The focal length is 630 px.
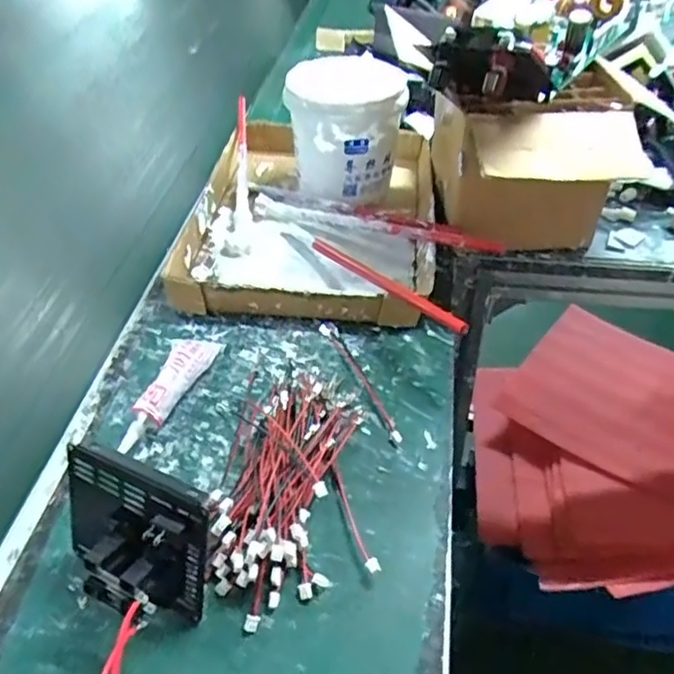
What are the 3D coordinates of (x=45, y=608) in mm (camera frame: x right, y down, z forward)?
(-175, 163, 378)

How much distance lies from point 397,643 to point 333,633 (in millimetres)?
37

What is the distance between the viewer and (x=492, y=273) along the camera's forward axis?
63.4 cm

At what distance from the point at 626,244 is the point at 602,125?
0.441ft

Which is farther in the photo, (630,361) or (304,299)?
(630,361)

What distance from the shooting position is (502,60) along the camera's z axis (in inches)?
18.49

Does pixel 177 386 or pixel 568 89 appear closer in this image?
pixel 177 386

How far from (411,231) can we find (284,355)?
6.93 inches

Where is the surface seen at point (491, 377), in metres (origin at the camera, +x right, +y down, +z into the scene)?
(0.269, 0.071, 1.099)

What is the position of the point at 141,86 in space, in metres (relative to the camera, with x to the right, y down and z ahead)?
(-0.340, -0.437, 1.098)

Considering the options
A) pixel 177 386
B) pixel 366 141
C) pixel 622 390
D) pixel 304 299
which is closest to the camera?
pixel 177 386

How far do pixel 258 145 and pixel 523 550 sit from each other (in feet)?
2.15

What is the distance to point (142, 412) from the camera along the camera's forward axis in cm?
45.7

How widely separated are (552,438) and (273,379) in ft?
2.12

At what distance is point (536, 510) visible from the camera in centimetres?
99.0

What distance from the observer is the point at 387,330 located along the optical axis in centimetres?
54.6

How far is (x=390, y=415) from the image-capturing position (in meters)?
0.48

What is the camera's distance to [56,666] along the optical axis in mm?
352

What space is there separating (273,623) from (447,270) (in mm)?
393

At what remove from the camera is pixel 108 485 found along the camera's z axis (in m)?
0.36

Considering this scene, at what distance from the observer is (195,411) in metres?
0.49

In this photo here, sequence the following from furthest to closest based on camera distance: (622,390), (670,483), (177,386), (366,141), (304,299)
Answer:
(622,390)
(670,483)
(366,141)
(304,299)
(177,386)

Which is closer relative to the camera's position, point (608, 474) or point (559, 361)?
point (608, 474)
